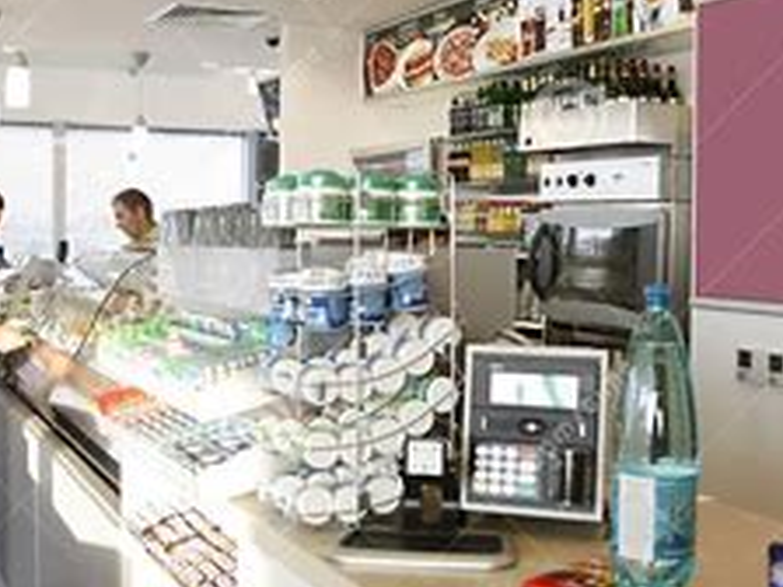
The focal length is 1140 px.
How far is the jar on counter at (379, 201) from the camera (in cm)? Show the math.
Edges: (378, 172), (378, 225)
Actual size: about 9.9 cm
Size in the image = 225 - 172 = 53 px
Distance = focal length * actual size / size in the image = 1140 * 9.9 / 53 = 212.9 cm
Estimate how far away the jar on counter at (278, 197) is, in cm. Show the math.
Edges: (281, 175), (276, 227)
Actual size: about 10.5 cm
Size in the image = sqrt((281 - 276)^2 + (227 - 175)^2) = 52 px
Distance = focal length * actual size / size in the image = 1140 * 10.5 / 52 = 230.2 cm
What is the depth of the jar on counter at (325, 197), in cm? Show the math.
Edges: (297, 195), (353, 195)
Actual size: about 10.4 cm
Size in the image = 353 - 297 = 56 px
Distance = focal length * actual size / size in the image = 1140 * 10.4 / 56 = 211.7 cm
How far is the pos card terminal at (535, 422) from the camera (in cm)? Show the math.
Edges: (539, 345), (539, 519)
Actual size: about 27.6 cm
Size in the image = 519 - 345 = 174 px
Distance = focal length * actual size / size in the image = 1140 * 27.6 / 174 = 180.8 cm
